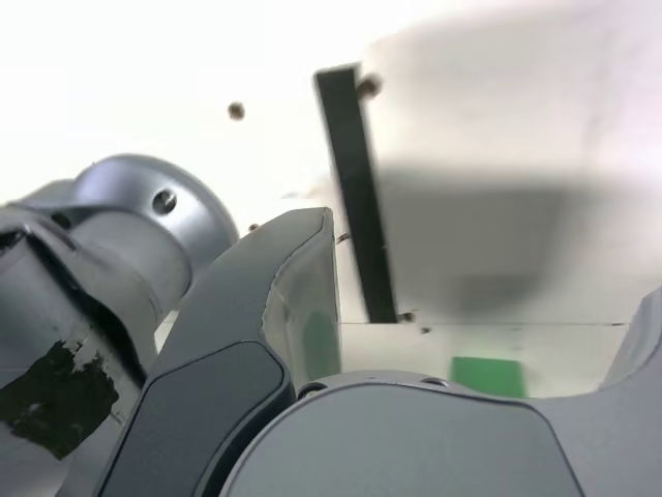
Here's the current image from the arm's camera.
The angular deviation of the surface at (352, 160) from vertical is 90 deg.
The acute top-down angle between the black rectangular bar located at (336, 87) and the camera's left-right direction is 77 deg.
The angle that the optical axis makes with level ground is 53 deg.
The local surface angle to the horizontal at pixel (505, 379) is 88 deg.
